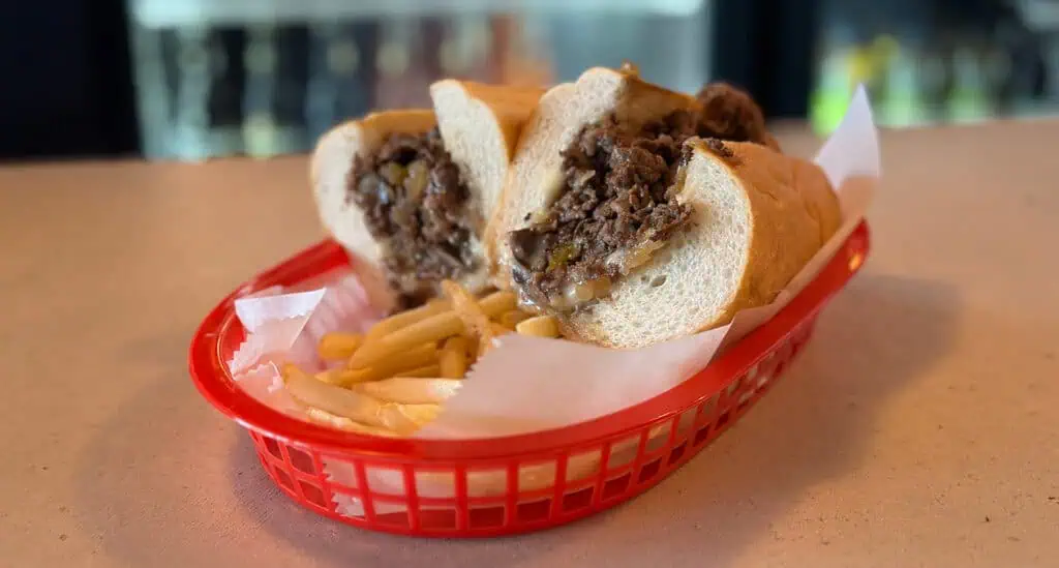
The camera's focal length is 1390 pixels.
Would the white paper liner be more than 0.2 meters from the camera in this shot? yes
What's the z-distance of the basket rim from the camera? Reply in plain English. 0.409 meters, roughly.
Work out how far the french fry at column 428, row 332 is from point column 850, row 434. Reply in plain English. 0.153 meters
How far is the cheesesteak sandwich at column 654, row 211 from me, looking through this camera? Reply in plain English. That's 0.486 meters.
